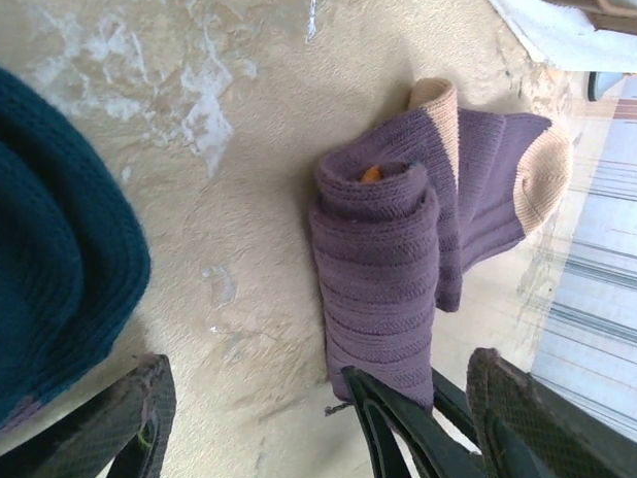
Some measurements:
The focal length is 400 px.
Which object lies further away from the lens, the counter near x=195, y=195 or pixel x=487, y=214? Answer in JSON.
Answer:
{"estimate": "pixel x=487, y=214"}
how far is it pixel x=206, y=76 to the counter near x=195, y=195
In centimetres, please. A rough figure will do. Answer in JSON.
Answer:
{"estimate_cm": 3}
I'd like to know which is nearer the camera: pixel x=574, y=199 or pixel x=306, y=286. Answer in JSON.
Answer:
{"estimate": "pixel x=306, y=286"}
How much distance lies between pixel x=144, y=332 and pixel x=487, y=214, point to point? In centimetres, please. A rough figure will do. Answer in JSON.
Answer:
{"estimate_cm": 19}
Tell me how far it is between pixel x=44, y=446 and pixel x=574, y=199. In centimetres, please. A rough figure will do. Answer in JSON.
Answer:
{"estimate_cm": 53}
